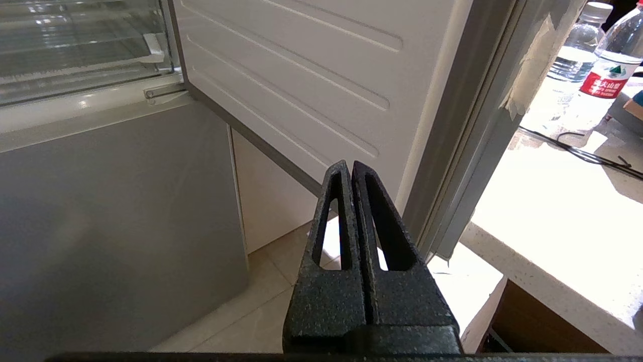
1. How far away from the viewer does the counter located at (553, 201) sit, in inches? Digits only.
16.4
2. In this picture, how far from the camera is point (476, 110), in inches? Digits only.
10.7
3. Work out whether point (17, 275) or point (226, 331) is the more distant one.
point (226, 331)
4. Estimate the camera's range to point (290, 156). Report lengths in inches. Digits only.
17.5
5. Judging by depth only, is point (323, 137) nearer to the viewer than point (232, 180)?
Yes
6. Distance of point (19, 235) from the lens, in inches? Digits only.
22.6
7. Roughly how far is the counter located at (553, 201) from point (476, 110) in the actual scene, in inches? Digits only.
9.3
